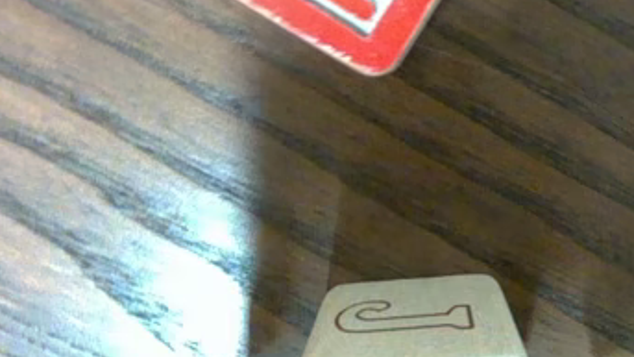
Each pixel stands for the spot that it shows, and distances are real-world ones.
point <15, 185> to point <581, 261> dist: 95mm.
point <209, 121> depth: 101mm.
point <328, 169> distance from viewpoint: 99mm.
depth reading for point <15, 185>: 108mm.
range to point <368, 309>: 90mm.
3D distance between point <95, 254> and point <328, 169>: 43mm.
